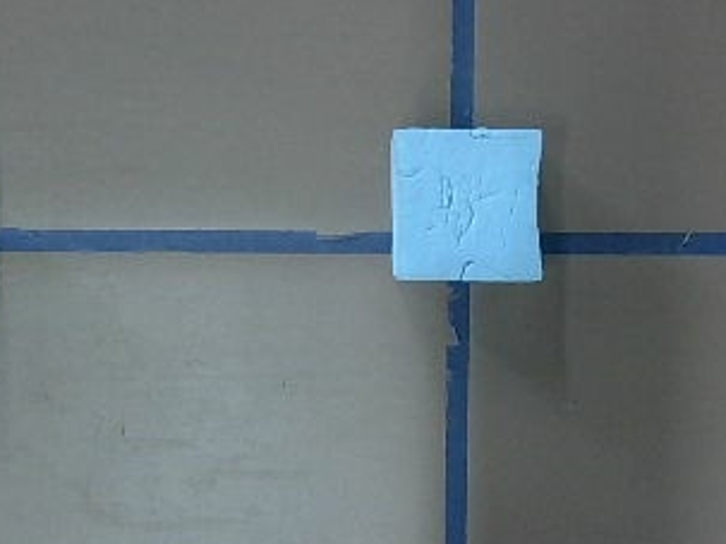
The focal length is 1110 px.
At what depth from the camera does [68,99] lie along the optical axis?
1.633 feet

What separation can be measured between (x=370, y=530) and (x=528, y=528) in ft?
0.23

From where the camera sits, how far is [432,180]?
1.423ft

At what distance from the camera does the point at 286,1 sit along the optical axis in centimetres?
49.3

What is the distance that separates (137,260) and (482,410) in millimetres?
168

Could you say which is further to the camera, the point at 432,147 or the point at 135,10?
the point at 135,10

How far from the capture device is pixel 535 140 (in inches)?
16.98

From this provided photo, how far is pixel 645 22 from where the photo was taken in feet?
1.60

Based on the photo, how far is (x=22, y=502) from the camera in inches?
19.90

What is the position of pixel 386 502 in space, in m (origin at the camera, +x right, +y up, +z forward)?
(0.011, -0.104, 0.499)

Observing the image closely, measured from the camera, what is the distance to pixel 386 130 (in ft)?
1.62

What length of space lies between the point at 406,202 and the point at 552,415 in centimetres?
12.9

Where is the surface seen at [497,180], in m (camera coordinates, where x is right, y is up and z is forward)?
(0.052, 0.035, 0.433)

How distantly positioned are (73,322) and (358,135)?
15.2 centimetres

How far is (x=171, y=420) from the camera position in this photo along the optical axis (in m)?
0.50

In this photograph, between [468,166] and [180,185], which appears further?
[180,185]

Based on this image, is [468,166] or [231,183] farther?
[231,183]

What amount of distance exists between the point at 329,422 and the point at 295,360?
0.105 feet

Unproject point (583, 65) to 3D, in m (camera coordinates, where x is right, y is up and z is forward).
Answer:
(0.097, 0.091, 0.489)

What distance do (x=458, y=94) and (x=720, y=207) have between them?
0.413ft

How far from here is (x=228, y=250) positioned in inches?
19.60
